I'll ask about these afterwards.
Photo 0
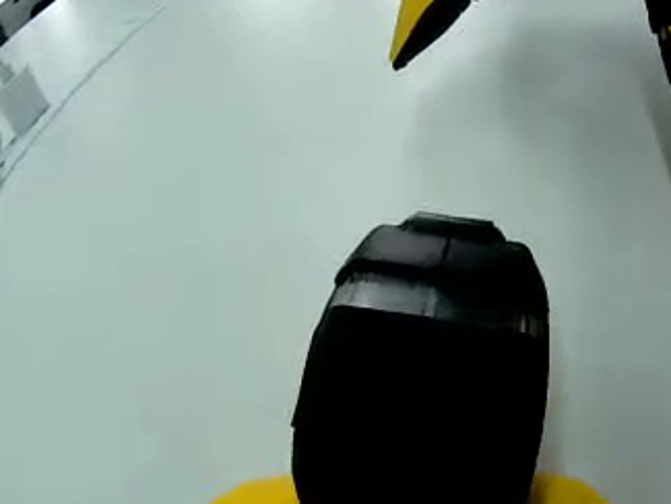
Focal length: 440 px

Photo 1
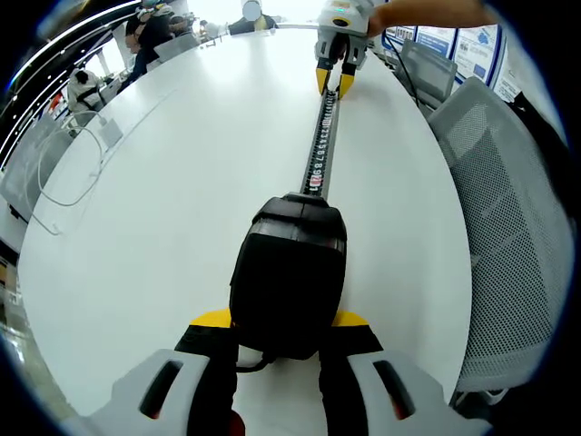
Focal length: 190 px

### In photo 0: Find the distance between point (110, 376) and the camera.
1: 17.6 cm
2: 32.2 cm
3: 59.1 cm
1

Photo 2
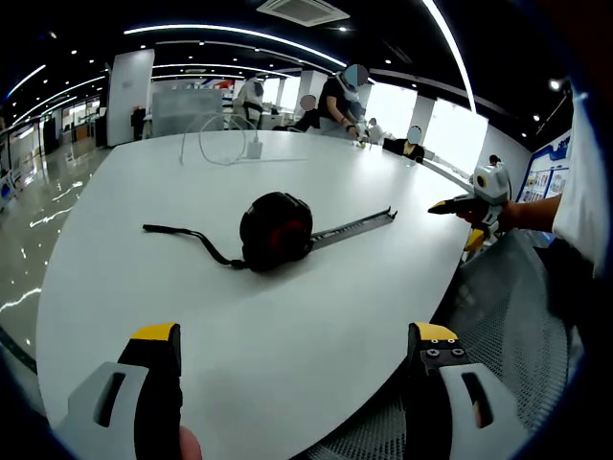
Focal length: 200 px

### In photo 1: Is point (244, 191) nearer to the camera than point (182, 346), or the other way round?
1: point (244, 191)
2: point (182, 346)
2

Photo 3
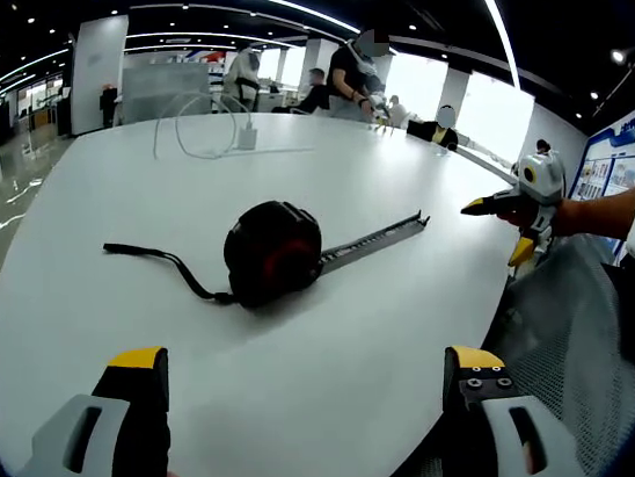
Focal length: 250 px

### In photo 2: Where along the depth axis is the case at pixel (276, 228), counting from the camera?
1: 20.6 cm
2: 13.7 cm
1

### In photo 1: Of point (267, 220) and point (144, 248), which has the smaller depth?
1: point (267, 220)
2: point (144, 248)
1

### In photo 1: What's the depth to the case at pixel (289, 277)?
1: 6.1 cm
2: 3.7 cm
1

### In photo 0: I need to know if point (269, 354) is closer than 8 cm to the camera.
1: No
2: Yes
1

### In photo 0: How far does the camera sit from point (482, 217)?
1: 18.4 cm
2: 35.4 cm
1

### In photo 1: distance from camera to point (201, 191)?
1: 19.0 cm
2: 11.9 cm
1

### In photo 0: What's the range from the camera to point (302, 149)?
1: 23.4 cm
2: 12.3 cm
1

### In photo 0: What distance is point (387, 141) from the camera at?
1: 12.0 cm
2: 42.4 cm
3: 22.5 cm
3

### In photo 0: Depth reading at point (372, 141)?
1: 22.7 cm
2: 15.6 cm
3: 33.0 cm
1

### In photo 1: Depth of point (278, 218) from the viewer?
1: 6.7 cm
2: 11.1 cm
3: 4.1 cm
1

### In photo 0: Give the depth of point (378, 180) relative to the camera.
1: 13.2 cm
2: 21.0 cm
2

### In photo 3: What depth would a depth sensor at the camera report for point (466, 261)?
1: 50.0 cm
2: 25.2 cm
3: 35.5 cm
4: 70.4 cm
3

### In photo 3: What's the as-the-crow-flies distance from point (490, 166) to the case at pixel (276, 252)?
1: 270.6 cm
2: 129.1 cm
1

